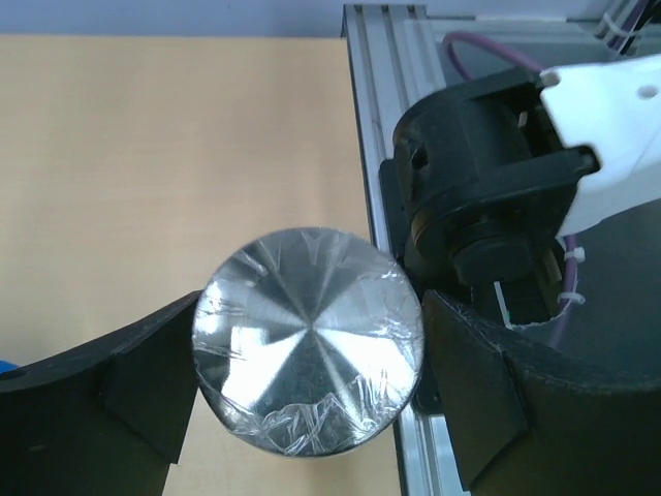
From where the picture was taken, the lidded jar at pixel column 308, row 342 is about 11 centimetres away.
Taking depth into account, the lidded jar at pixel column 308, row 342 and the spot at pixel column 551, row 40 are 47 centimetres apart.
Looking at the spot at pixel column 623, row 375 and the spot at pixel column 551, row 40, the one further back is the spot at pixel column 551, row 40.
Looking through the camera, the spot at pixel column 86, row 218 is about 30 centimetres away.
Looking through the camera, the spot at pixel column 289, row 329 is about 11 centimetres away.
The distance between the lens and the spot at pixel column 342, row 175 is 33 centimetres.
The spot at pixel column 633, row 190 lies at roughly 17 centimetres from the camera.
